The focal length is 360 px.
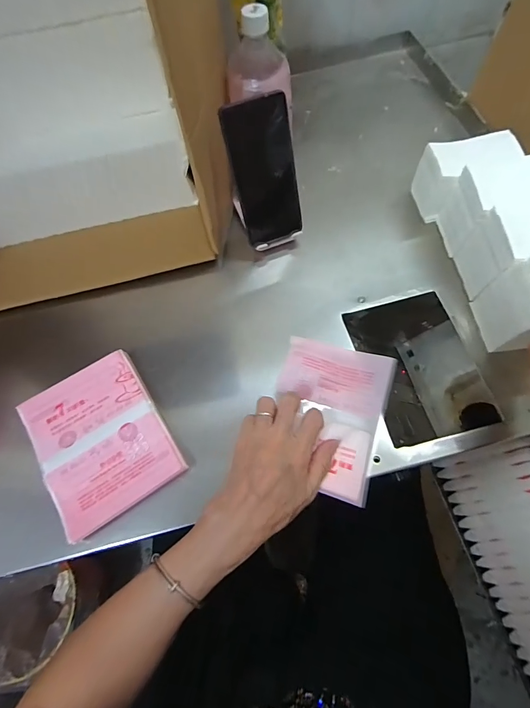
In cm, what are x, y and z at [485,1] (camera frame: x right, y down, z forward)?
(39.4, -62.9, 65.2)

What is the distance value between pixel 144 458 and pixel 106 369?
11.3 centimetres

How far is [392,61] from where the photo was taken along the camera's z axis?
2.160ft

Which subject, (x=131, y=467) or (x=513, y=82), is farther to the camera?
(x=513, y=82)

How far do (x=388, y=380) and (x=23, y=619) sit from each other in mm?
931

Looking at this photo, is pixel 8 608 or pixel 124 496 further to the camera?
pixel 8 608

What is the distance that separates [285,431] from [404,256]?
0.300 m

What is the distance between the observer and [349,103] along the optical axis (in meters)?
0.626

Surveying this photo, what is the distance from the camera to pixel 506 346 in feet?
1.270

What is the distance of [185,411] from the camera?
79.0 centimetres

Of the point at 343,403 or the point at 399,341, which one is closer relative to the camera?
the point at 343,403

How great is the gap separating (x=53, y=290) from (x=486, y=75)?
27.38 inches

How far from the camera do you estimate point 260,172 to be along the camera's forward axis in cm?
43.7

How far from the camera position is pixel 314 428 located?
35.5 centimetres

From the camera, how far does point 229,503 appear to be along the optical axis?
1.058ft

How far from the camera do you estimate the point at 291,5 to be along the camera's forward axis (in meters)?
0.591

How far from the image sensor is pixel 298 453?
33.7 cm

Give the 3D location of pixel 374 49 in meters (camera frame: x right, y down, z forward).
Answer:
(0.203, -0.562, 0.673)

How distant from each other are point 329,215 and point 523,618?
534mm

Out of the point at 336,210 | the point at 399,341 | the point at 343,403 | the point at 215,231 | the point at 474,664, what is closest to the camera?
the point at 343,403

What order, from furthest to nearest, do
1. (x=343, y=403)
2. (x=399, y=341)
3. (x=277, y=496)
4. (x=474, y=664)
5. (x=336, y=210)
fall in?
(x=474, y=664)
(x=399, y=341)
(x=336, y=210)
(x=343, y=403)
(x=277, y=496)

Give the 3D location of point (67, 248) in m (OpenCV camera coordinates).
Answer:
(-0.289, -0.154, 0.533)

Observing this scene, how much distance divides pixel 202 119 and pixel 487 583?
59.4 cm
